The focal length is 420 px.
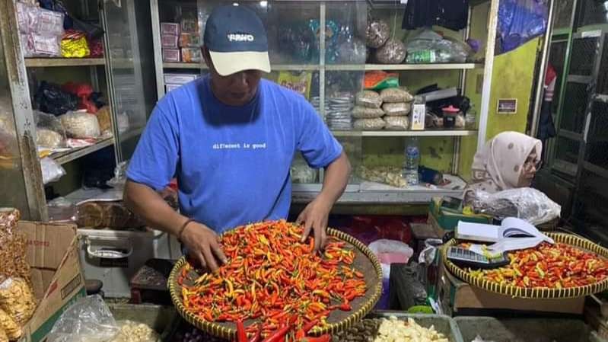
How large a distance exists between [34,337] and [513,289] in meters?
1.70

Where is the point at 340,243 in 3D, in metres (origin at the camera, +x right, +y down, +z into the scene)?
(0.13, 0.26, 1.51)

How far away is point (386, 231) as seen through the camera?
3.51 m

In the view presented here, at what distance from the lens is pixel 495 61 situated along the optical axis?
3117mm

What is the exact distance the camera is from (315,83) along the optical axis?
3146 millimetres

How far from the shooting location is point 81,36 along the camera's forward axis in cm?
271

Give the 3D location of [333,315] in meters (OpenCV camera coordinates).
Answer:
(0.08, 0.39, 1.15)

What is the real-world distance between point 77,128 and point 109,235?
78cm

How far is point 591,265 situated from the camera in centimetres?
145

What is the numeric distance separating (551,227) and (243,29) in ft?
6.69

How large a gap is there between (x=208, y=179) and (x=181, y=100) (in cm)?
33

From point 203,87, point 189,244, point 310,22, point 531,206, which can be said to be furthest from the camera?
point 310,22

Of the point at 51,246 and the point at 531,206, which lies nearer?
the point at 51,246

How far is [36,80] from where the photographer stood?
271 centimetres

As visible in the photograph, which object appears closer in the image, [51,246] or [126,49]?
[51,246]

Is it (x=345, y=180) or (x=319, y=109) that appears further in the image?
(x=319, y=109)

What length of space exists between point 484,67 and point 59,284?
2.89m

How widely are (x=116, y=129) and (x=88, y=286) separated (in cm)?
138

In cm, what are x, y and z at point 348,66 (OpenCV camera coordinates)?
(33, -77, 312)

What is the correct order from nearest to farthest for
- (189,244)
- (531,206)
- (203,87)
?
(189,244), (203,87), (531,206)

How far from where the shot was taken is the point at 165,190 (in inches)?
106

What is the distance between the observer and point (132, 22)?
3.19 m

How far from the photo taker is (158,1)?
3.21 metres
